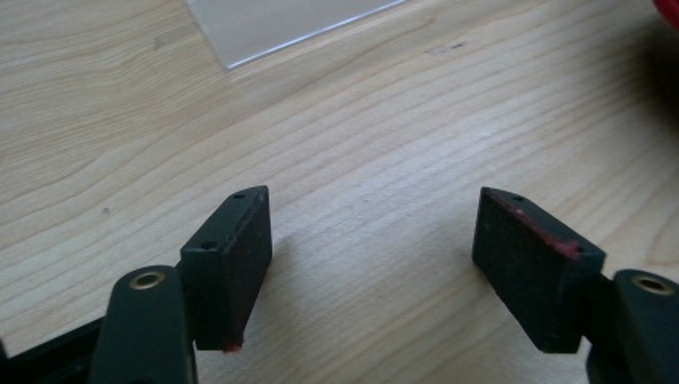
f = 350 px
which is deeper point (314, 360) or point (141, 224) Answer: Point (141, 224)
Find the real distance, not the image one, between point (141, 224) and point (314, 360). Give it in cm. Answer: 7.2 centimetres
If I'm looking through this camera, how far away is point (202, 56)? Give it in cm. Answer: 15.5 centimetres
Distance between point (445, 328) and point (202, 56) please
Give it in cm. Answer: 14.8 centimetres
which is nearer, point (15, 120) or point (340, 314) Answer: Point (340, 314)
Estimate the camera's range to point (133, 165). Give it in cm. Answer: 12.6 centimetres
